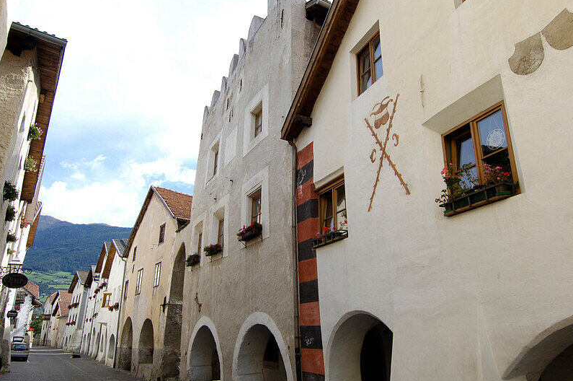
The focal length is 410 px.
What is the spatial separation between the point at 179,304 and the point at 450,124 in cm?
1473

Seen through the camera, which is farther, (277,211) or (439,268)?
(277,211)

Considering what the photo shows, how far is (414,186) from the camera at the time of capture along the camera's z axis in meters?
5.53

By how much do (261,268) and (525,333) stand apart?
257 inches

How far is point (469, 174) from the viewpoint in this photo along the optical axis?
4904 mm

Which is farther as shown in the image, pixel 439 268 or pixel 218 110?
pixel 218 110

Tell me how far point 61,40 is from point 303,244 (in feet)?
21.8

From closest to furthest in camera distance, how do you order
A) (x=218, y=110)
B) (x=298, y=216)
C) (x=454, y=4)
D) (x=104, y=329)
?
1. (x=454, y=4)
2. (x=298, y=216)
3. (x=218, y=110)
4. (x=104, y=329)

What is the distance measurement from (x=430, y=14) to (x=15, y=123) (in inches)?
306

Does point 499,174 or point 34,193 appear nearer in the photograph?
point 499,174

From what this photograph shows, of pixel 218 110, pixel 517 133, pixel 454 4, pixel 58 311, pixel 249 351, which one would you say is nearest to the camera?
pixel 517 133

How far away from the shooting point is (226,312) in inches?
441

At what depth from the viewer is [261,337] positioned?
34.0ft

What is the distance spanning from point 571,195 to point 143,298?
20743 millimetres

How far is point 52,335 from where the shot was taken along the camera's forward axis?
63.2 m

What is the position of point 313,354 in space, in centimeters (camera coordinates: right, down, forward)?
(50, 297, 740)

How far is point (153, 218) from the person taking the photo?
22.1m

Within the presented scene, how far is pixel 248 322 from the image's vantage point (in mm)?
9941

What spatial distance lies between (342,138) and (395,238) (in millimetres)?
2561

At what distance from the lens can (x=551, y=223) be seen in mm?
3733

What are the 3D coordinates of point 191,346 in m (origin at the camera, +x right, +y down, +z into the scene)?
(-3.13, 5.12, 13.58)

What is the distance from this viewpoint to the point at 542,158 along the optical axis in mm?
3904

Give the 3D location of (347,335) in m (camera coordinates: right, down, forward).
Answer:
(1.02, 2.43, 6.88)
